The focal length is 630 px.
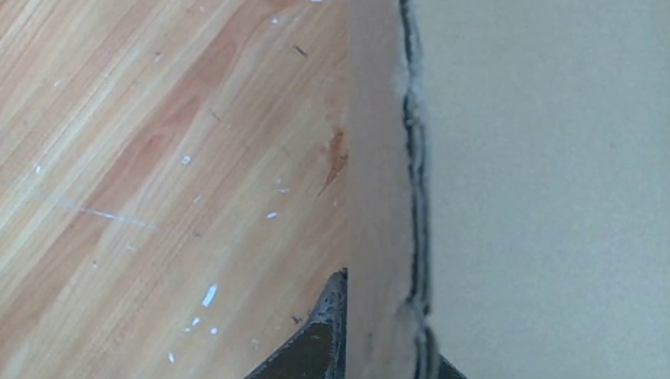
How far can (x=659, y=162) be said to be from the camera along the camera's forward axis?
0.248 m

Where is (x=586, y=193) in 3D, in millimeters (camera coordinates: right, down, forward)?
(100, 2, 243)

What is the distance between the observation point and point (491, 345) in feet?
0.730

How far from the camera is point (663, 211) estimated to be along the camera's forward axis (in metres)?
0.243

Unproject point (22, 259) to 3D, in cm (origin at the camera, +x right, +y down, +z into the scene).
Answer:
(-11.7, 2.7, 23.8)

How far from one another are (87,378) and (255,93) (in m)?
0.125

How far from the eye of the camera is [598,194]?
0.797 feet

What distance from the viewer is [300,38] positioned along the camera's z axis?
0.864 ft

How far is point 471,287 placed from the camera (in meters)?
0.228

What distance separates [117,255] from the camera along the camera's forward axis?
0.787 feet

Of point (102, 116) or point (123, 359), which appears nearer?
point (123, 359)

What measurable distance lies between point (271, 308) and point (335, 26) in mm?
119

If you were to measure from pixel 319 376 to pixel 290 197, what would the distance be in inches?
6.44

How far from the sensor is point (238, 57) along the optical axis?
0.855 feet

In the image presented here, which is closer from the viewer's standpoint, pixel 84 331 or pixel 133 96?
pixel 84 331

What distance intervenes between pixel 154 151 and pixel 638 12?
21.1 cm

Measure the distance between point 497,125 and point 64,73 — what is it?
0.572 feet

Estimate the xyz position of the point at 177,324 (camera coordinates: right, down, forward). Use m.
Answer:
(-0.059, 0.051, 0.234)

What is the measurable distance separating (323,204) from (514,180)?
0.247 ft

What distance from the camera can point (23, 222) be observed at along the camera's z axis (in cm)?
24.2
